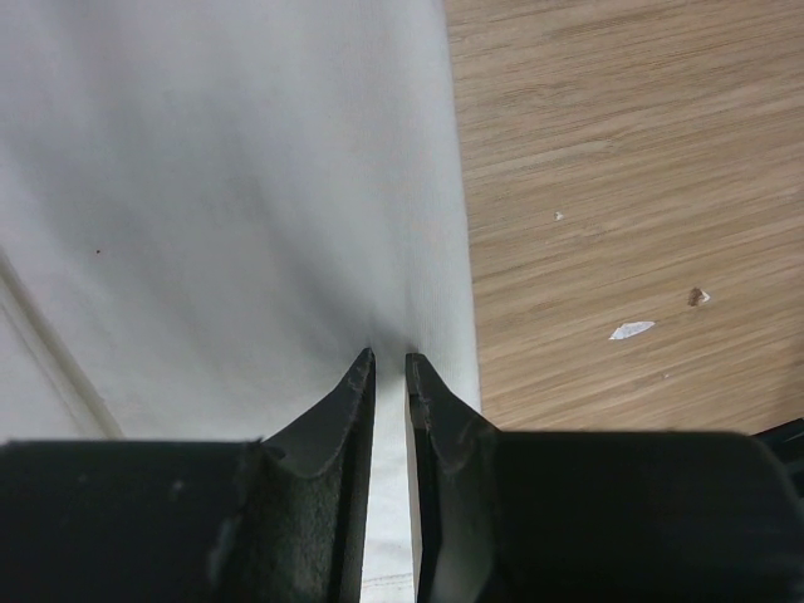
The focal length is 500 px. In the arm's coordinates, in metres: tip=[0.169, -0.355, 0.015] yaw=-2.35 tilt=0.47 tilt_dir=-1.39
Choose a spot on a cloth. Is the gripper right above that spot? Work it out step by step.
Cloth: at (233, 212)
Spot straight below the gripper: (387, 354)
Gap right in the picture ~ -0.039 m
Gap up in the picture ~ 0.049 m
Picture right, in the arm's axes = (cos(yaw), sin(yaw)) = (cos(-2.35), sin(-2.35)) = (-0.703, -0.711)
Picture up, in the arm's axes = (-sin(yaw), cos(yaw)) = (0.711, -0.703)
Move = gap right * picture right + gap up * picture up = -0.039 * (-0.703, -0.711) + 0.049 * (0.711, -0.703) = (0.062, -0.007) m
Target = tip + move = (0.169, -0.355) + (0.062, -0.007) = (0.231, -0.362) m
Length of the move = sqrt(0.062**2 + (-0.007)**2) = 0.062 m
Lined up (within 0.02 m)? 0.062 >= 0.02, so no
